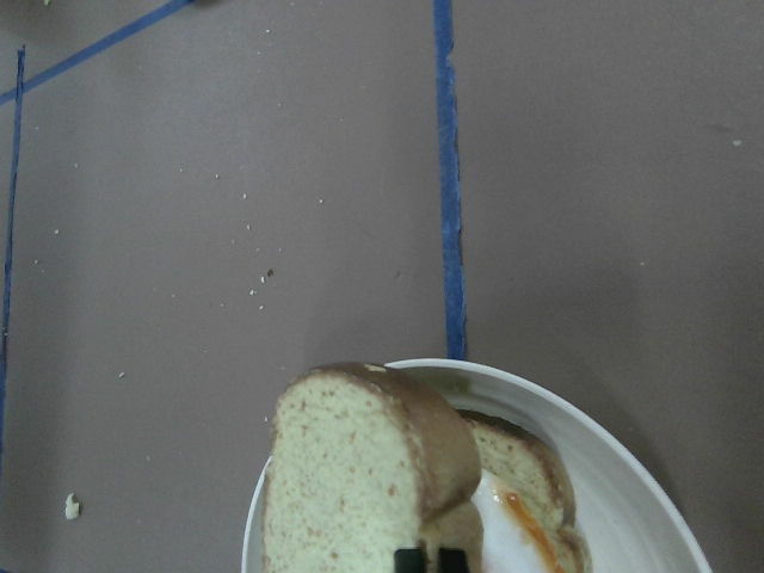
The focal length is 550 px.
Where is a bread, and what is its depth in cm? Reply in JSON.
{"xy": [373, 476], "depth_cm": 14.9}
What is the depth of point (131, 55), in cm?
40.0
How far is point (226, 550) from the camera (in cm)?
30.8
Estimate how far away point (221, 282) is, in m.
0.331
